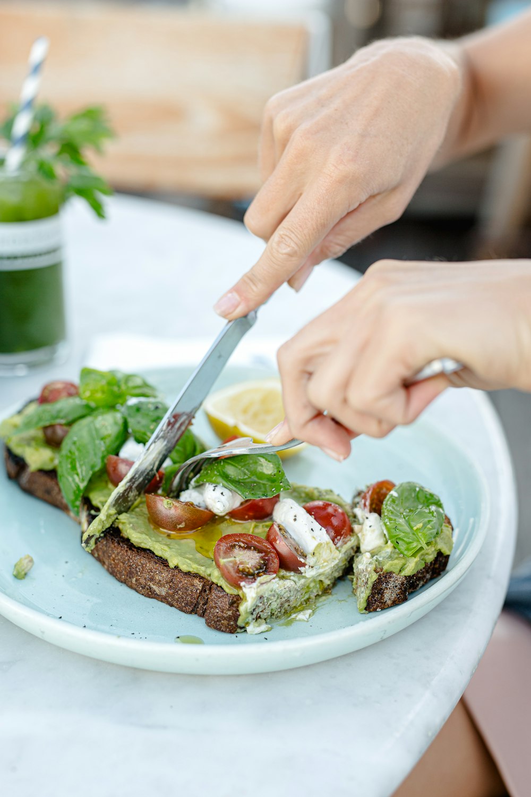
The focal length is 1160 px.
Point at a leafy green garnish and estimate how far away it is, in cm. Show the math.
Position in the image: (88, 452)
Edge pixels: (63, 494), (114, 409)
Span in the image = √((114 − 63)² + (494 − 409)²) = 99 px
Real span ≈ 5.0 cm
Distance = focal length × real span / span in the image = 1160 × 5.0 / 99 = 58.6 cm
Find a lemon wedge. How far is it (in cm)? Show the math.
Position in the image: (248, 410)
Edge pixels: (203, 404), (283, 417)
Span in the image = √((283 − 203)² + (417 − 404)²) = 81 px
Real span ≈ 4.9 cm
Distance = focal length × real span / span in the image = 1160 × 4.9 / 81 = 70.2 cm
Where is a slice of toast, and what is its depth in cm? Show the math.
Position in the image: (389, 581)
Edge pixels: (354, 592), (451, 544)
Span in the image = √((451 − 354)² + (592 − 544)²) = 108 px
Real span ≈ 5.0 cm
Distance = focal length × real span / span in the image = 1160 × 5.0 / 108 = 53.7 cm
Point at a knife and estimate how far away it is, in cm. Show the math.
Position in the image: (170, 427)
Edge pixels: (87, 549), (254, 310)
Span in the image = √((254 − 87)² + (549 − 310)²) = 292 px
Real span ≈ 14.7 cm
Distance = focal length × real span / span in the image = 1160 × 14.7 / 292 = 58.4 cm
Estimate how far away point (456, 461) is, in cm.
65.0
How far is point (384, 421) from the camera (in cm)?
48.6
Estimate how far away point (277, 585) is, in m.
0.529
